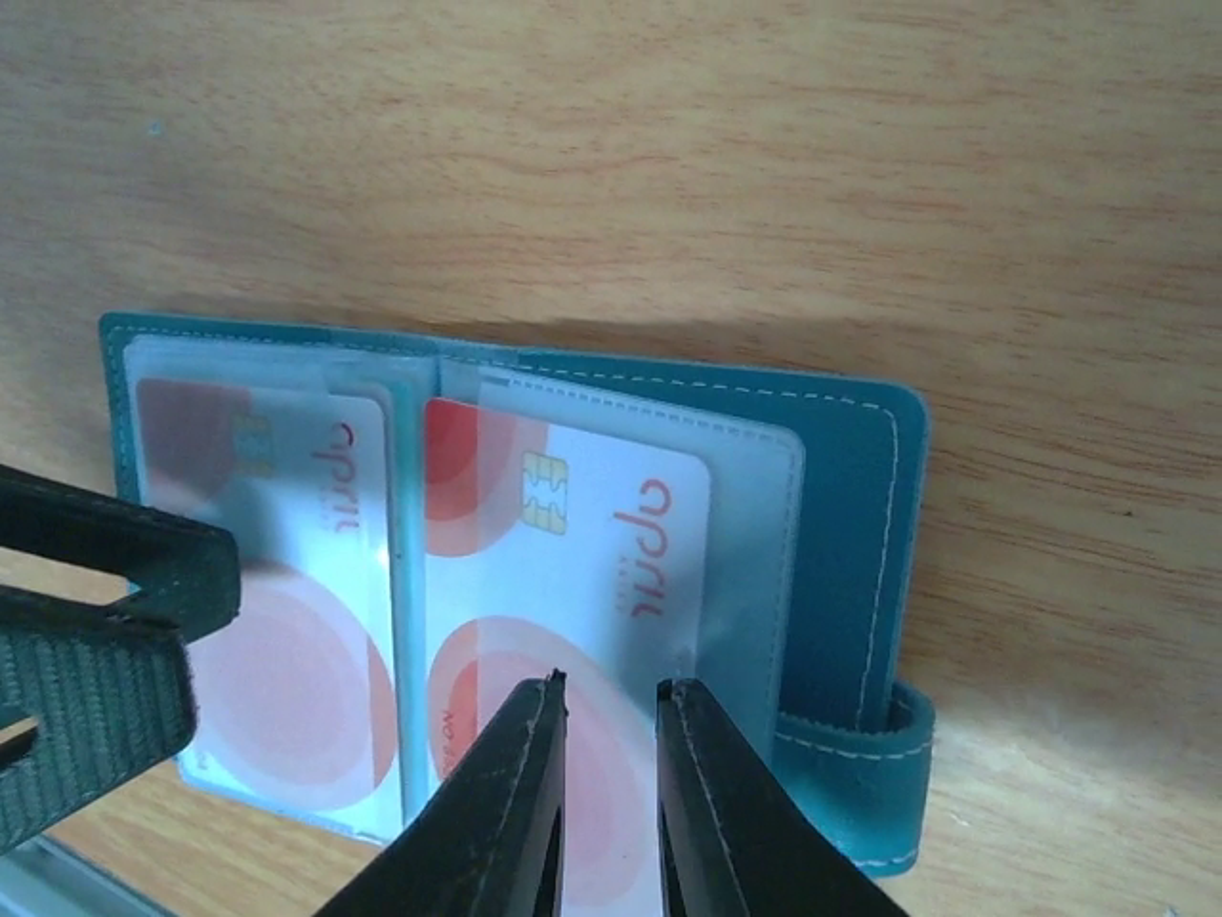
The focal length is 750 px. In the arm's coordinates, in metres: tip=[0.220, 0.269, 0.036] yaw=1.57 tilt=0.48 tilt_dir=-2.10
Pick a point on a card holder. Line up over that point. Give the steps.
Card holder: at (842, 730)
Going straight down, the gripper lands at: (641, 681)
Gap right in the picture ≈ 0.028 m
Gap up in the picture ≈ -0.001 m
Picture right, in the arm's axes = (cos(yaw), sin(yaw)) = (cos(1.57), sin(1.57)) = (0.001, 1.000)
Picture up, in the arm's axes = (-sin(yaw), cos(yaw)) = (-1.000, 0.001)
Move = gap right × picture right + gap up × picture up = 0.028 × (0.001, 1.000) + (-0.001) × (-1.000, 0.001) = (0.001, 0.028) m
Goal = tip + move = (0.220, 0.269) + (0.001, 0.028) = (0.221, 0.297) m
Distance to move = √(0.001² + 0.028²) = 0.028 m
Lined up before the move (within 0.02 m)? 0.028 ≥ 0.02, so no
